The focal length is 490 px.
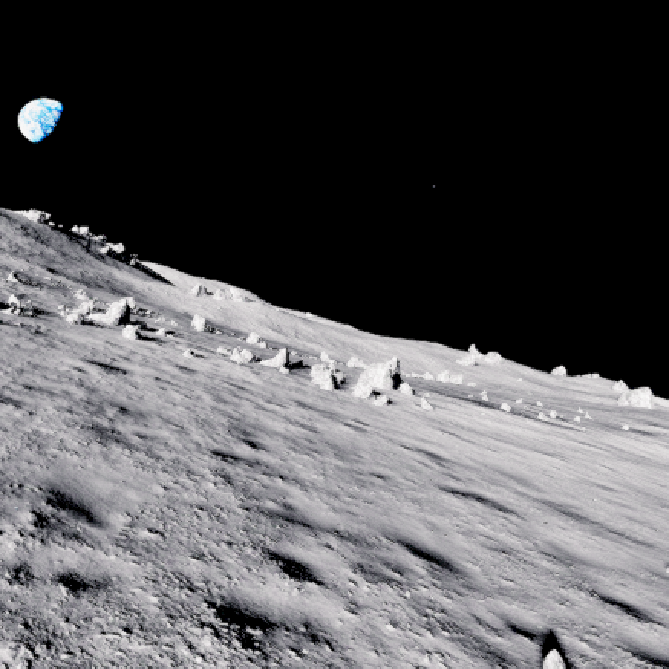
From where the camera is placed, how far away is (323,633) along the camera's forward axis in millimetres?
4099

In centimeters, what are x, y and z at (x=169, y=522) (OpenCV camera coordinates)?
(-177, 201, 523)

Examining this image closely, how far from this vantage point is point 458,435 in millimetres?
14581

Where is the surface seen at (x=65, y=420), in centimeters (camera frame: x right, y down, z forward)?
(-427, 136, 762)

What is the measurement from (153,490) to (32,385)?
16.2ft

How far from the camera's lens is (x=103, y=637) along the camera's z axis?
3.37 meters

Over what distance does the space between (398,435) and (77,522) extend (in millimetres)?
9070

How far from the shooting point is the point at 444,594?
5291mm

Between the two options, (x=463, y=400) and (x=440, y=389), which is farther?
(x=440, y=389)

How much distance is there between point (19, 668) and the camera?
294 cm

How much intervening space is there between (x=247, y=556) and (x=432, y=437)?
9278 mm

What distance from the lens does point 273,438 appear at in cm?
971

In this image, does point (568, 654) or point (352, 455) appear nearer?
point (568, 654)

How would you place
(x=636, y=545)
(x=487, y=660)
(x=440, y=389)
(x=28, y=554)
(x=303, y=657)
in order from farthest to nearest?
(x=440, y=389)
(x=636, y=545)
(x=487, y=660)
(x=28, y=554)
(x=303, y=657)

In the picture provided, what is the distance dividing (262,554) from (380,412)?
1070cm

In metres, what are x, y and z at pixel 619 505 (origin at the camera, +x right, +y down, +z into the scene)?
(6.11, 3.69, 11.04)

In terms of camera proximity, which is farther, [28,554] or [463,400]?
[463,400]

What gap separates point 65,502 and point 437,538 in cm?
464

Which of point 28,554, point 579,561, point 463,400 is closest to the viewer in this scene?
point 28,554

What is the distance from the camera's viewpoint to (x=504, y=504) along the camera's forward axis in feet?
29.9

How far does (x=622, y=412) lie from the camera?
28224mm

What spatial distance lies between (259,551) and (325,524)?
1328 millimetres

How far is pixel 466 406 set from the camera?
20777mm
